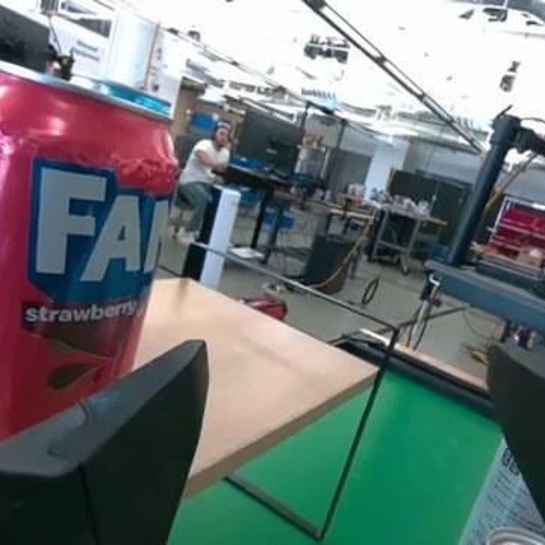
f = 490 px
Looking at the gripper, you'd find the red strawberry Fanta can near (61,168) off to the left in this shot.
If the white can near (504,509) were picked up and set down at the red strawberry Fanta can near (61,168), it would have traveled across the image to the left.
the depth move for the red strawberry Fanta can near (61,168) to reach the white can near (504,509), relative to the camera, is farther
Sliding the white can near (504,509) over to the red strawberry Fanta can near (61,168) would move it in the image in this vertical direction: up.
